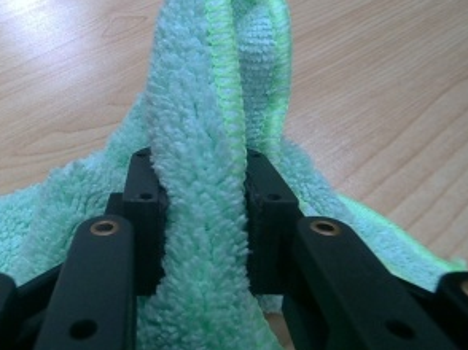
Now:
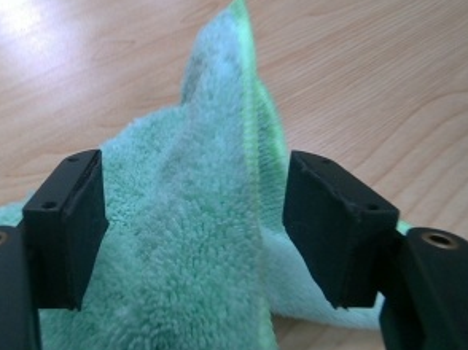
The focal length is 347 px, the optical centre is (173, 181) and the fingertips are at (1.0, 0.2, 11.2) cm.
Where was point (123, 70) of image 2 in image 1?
[135, 47]
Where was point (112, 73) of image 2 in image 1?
[123, 50]
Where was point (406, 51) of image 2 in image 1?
[436, 28]
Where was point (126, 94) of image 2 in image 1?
[139, 71]
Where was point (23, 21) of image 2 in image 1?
out of view
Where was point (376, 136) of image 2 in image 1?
[403, 116]
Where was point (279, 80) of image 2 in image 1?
[300, 57]
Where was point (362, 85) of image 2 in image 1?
[389, 62]
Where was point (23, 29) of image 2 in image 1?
[30, 4]
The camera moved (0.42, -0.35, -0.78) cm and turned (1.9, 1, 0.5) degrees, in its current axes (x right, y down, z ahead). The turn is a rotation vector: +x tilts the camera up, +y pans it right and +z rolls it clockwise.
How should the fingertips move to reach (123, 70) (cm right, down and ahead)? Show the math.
Match in image 1: (135, 47)
Lens distortion: small
Without the rotation = (135, 47) rotated by (-1.9, -1, -0.5) degrees = (128, 60)
Parallax in y = 60 − 70 = -10 px
Pixels from centre = 60 − 181 = -121 px
Depth = (focal length × move down − pixels from centre × move ahead) ÷ parallax = (347 × (-0.35) − (-121) × (-0.78)) ÷ (-10) = (-121.45 − 94.38) ÷ (-10) = -215.83 ÷ (-10) = 21.6 cm
Right of the camera = (x − centre x) × depth ÷ focal length = (123 − 173) × 21.6 ÷ 347 = -3.1 cm
Down from the camera = (y − centre y) × depth ÷ focal length = (70 − 181) × 21.6 ÷ 347 = -6.9 cm
From the fingertips = (right, down, depth) − fingertips = (-3.1, -6.9, 21.6) − (1.0, 0.2, 11.2) = (-4.1, -7.1, 10.4) cm
Between the fingers? no
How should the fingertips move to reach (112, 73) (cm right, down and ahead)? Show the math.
Match in image 1: (123, 50)
Lens distortion: small
Without the rotation = (123, 50) rotated by (-1.9, -1, -0.5) degrees = (116, 63)
Parallax in y = 63 − 73 = -10 px
Pixels from centre = 63 − 181 = -118 px
Depth = (focal length × move down − pixels from centre × move ahead) ÷ parallax = (347 × (-0.35) − (-118) × (-0.78)) ÷ (-10) = (-121.45 − 92.04) ÷ (-10) = -213.49 ÷ (-10) = 21.3 cm
Right of the camera = (x − centre x) × depth ÷ focal length = (112 − 173) × 21.3 ÷ 347 = -3.7 cm
Down from the camera = (y − centre y) × depth ÷ focal length = (73 − 181) × 21.3 ÷ 347 = -6.6 cm
From the fingertips = (right, down, depth) − fingertips = (-3.7, -6.6, 21.3) − (1.0, 0.2, 11.2) = (-4.7, -6.8, 10.1) cm
Between the fingers? no
